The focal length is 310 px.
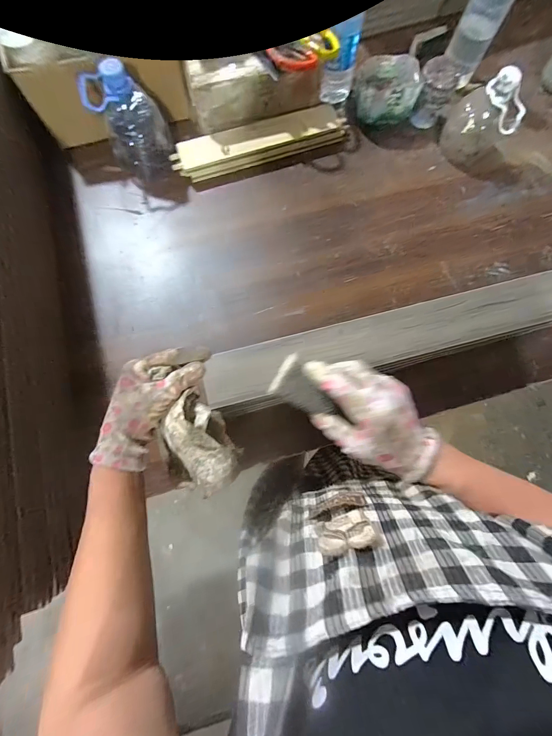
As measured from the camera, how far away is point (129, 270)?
1.640 feet

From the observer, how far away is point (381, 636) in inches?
7.18

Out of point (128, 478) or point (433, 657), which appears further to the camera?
point (128, 478)

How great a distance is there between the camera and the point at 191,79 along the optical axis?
472 mm

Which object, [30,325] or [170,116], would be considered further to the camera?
[170,116]

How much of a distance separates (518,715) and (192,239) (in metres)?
0.589

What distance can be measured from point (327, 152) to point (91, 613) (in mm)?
710

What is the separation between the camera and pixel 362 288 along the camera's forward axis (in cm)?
50.1

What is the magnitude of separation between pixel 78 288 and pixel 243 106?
1.376 ft

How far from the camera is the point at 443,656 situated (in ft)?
0.548

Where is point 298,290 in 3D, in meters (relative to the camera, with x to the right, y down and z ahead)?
(0.038, -0.128, 0.504)

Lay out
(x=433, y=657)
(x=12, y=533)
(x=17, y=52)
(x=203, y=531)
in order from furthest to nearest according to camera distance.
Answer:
(x=203, y=531), (x=17, y=52), (x=12, y=533), (x=433, y=657)

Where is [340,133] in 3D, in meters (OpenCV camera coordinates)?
(0.116, -0.419, 0.546)

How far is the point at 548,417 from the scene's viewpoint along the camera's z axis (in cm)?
124.2

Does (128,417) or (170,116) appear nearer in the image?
(128,417)

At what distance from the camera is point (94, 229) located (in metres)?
0.507

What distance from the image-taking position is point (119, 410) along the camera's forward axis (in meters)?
0.312

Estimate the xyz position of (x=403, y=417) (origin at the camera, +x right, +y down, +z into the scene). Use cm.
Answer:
(12.2, 4.7, 29.0)

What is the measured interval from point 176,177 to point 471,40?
22.96 inches

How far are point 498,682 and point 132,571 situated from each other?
0.285 meters

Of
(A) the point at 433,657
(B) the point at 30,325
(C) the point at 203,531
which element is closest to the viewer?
(A) the point at 433,657

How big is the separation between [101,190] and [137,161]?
0.082 meters

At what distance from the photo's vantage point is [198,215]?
52.4 cm
